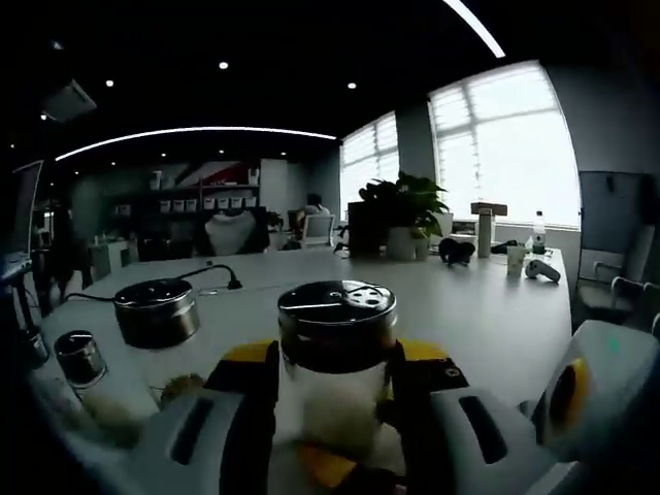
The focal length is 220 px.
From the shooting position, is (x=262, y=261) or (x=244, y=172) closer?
(x=262, y=261)

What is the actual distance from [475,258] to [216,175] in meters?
5.328

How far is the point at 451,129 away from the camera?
2123mm

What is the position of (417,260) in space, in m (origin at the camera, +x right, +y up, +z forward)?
(0.316, -0.057, 0.824)

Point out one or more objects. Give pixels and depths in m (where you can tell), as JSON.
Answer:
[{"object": "seasoning bottle", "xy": [336, 356], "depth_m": 0.075}, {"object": "round metal tin", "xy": [156, 314], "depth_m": 0.073}, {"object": "small capped jar", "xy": [79, 356]}]

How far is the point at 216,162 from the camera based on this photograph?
440.2cm

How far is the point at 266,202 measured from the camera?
4.843 meters

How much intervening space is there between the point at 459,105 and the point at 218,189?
4.869 metres

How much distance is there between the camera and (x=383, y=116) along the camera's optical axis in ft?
9.800

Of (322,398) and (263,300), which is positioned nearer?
(322,398)

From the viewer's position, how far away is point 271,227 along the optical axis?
313.0 centimetres

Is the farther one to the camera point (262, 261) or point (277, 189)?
point (277, 189)

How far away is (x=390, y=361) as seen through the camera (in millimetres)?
86

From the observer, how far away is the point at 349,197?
4.112 metres

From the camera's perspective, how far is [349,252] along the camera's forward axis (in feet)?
3.554

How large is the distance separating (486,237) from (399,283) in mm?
594

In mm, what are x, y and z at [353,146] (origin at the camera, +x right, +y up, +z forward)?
(297, 1902, 3870)

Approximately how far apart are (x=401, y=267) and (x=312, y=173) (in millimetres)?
5015
